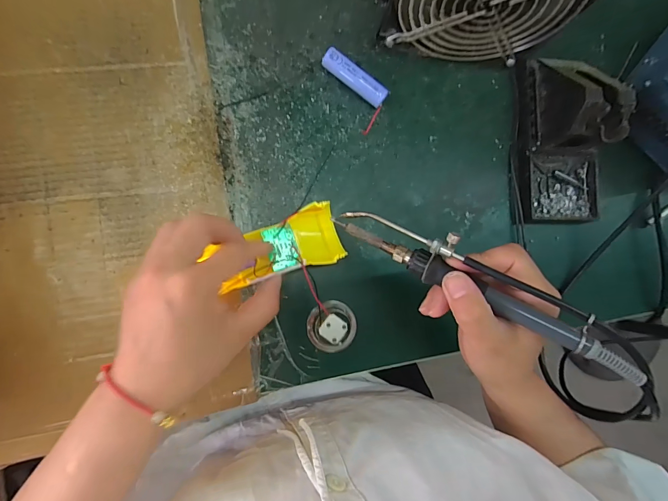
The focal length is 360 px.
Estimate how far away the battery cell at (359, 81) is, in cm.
32.1
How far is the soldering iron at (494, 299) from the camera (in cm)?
23.2
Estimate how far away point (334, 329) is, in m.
0.301
